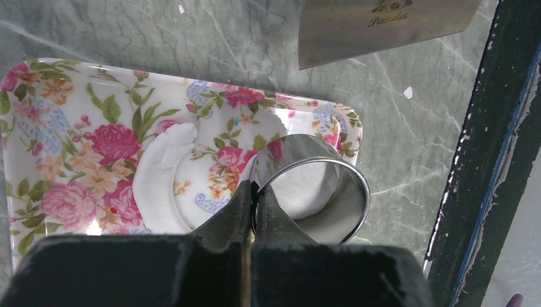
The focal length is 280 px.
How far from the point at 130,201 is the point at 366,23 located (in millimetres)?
173

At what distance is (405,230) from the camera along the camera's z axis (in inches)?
10.89

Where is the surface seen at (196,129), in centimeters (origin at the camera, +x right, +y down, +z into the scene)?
(-4.7, -1.5, 17.3)

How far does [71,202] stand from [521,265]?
0.511 m

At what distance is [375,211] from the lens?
25.6 cm

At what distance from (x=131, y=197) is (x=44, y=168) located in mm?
50

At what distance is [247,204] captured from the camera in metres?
0.106

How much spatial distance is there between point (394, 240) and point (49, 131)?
0.969ft

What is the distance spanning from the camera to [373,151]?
0.766ft

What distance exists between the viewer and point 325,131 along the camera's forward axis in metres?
0.211

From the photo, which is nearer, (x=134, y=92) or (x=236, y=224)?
(x=236, y=224)

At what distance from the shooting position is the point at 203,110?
6.97 inches

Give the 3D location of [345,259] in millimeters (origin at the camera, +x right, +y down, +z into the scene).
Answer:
(9, 13, 33)

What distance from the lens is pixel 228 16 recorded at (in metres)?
0.168

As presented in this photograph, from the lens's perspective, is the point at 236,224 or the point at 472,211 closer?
the point at 236,224

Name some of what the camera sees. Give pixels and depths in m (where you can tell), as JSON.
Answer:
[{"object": "thin white dough sheet", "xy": [156, 179], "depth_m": 0.173}, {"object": "metal ring cutter", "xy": [348, 192]}, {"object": "floral tray", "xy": [76, 102], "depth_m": 0.155}]

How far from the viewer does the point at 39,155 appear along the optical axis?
0.511 feet

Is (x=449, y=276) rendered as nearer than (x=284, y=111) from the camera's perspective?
No
